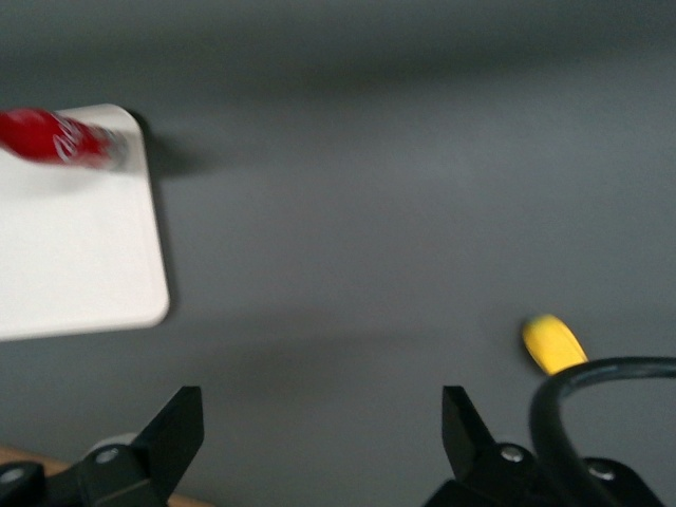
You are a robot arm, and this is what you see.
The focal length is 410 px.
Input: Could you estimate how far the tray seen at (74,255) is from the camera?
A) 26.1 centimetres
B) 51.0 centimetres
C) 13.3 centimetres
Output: B
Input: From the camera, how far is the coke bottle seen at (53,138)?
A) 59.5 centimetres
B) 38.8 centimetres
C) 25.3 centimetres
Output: B
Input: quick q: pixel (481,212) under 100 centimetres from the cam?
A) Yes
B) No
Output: A
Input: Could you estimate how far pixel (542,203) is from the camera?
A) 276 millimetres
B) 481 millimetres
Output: B
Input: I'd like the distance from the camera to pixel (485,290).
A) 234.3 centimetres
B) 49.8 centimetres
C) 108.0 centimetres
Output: B
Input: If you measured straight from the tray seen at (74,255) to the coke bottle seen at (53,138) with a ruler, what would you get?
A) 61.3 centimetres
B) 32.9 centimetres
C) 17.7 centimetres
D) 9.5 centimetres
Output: C
